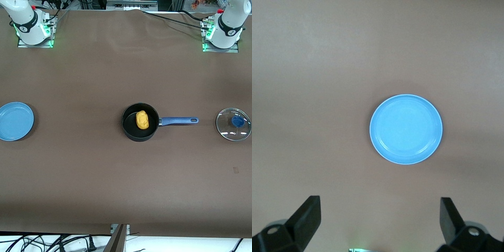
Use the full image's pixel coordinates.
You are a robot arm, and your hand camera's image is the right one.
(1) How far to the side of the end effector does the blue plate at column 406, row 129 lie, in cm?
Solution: Right: 4.4 centimeters.
